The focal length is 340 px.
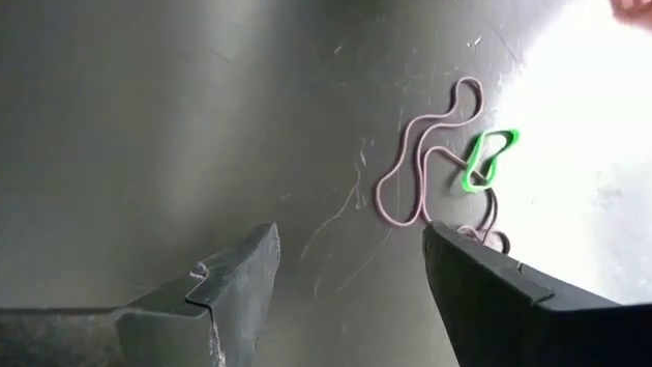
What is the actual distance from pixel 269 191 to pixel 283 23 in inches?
4.62

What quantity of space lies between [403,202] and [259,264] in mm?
169

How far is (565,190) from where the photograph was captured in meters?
0.292

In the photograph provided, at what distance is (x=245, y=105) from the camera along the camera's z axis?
0.211m

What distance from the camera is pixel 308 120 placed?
0.733 ft

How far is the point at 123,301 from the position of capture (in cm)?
17.4

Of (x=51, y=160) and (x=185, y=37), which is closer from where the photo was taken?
(x=51, y=160)

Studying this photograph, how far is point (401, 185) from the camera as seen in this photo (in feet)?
0.779

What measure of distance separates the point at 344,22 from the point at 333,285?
0.186m

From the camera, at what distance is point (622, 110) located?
341mm

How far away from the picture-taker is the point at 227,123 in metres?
0.205

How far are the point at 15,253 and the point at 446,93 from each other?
11.37 inches

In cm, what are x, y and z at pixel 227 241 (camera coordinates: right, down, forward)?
(-5.7, 3.3, 19.4)

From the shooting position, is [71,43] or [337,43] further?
[337,43]

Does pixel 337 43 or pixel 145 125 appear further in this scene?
pixel 337 43

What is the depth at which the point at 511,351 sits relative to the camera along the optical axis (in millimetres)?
66

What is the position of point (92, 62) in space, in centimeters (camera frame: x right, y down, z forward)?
(-13.2, -6.8, 18.7)
